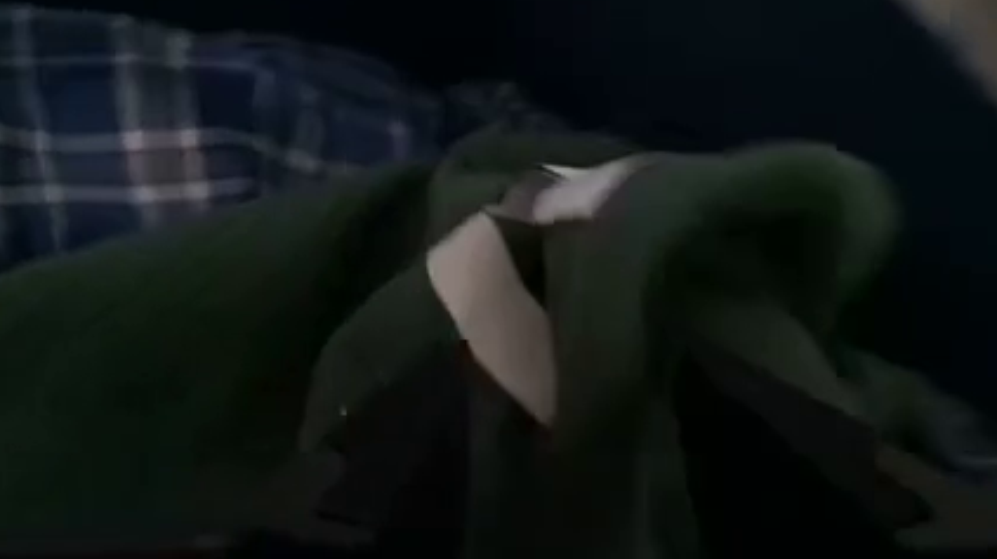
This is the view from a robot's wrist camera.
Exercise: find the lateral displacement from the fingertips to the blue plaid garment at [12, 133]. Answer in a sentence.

The sideways correction needed to align the end effector with the blue plaid garment at [12, 133] is 15.4 cm to the left.

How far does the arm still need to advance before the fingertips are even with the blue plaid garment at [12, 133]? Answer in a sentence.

The fingertips would draw even with the blue plaid garment at [12, 133] after a forward move of 12.2 cm.

